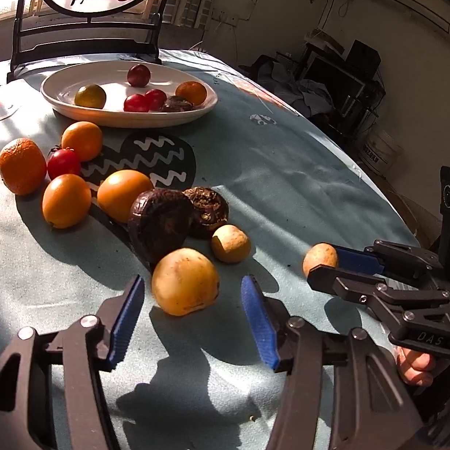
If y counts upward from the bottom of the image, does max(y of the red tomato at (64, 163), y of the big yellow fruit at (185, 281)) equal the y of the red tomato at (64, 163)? Yes
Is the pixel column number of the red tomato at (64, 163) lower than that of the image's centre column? Yes
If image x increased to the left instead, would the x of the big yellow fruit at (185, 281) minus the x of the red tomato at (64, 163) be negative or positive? Negative
